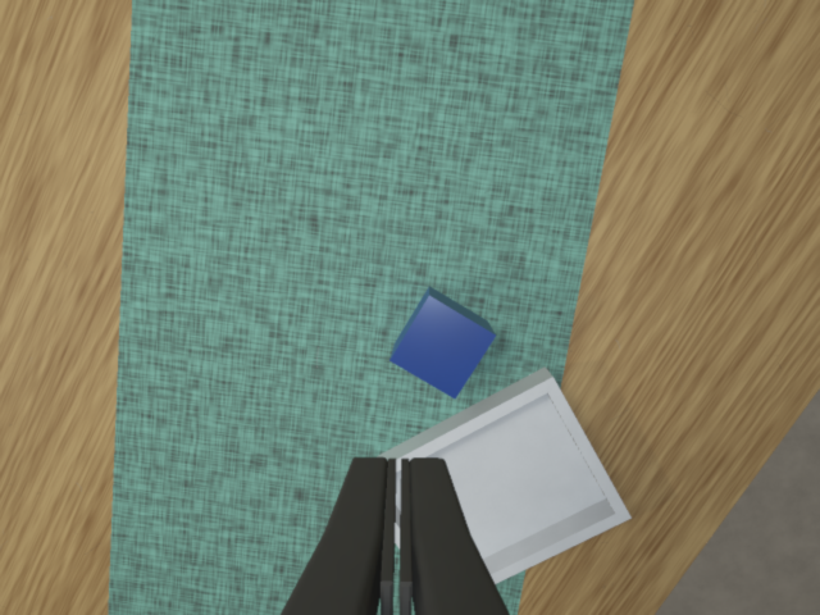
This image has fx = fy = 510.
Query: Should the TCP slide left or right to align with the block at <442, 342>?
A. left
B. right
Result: B.
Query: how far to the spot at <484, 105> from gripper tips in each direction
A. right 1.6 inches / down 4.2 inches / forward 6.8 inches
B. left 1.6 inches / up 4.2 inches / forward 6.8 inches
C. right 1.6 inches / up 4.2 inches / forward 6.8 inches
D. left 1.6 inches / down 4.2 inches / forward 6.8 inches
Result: C.
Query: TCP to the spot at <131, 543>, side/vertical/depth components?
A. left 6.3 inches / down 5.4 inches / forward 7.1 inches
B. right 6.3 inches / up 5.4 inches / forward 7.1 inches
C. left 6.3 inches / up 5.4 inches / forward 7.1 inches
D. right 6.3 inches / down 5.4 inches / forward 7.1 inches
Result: A.
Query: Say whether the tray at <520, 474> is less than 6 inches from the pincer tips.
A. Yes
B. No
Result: B.
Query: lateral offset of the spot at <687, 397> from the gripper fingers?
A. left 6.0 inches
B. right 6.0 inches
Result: B.
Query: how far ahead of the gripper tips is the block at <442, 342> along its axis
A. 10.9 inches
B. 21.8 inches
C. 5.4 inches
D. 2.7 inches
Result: C.
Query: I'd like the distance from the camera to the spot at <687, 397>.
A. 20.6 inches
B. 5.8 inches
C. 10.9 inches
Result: C.
